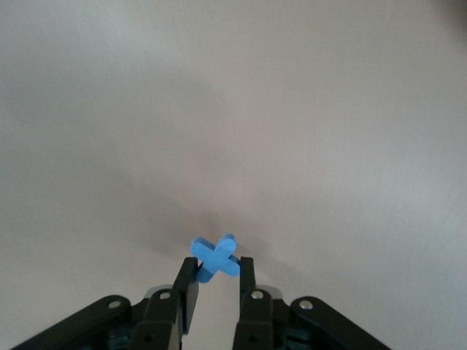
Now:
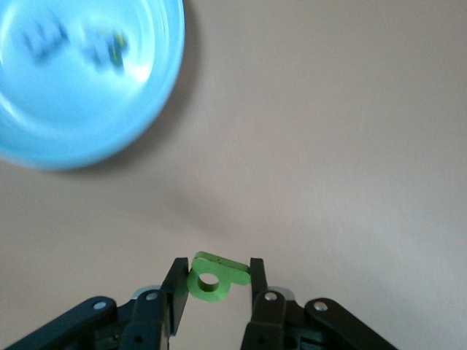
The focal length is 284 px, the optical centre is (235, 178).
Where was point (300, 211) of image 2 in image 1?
[154, 43]
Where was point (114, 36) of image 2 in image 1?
out of view
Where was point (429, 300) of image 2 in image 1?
[341, 143]
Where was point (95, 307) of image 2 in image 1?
on the gripper
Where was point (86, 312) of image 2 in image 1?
on the gripper
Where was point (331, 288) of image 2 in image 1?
[211, 143]
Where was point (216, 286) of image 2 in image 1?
moved
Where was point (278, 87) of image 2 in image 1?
out of view
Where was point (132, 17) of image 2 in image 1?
out of view
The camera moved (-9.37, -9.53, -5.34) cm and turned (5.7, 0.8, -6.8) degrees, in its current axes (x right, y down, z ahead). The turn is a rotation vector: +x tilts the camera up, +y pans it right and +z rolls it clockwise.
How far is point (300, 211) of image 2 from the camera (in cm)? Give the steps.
Same point in image 1: (154, 43)
Lens distortion: small
Without the rotation = (154, 43) rotated by (-5.7, -0.8, 6.8) degrees = (168, 67)
Parallax in y = 67 - 211 = -144 px
Pixels from centre = 67 - 178 = -111 px
Depth = (focal length * move down - pixels from centre * move ahead) / parallax = (284 * (-9.53) - (-111) * (-5.34)) / (-144) = (-2706.52 - 592.74) / (-144) = -3299.26 / (-144) = 22.9 cm
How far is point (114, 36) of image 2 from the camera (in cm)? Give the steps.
Same point in image 1: out of view, so can't triangulate
Depth ~ 21.7 cm
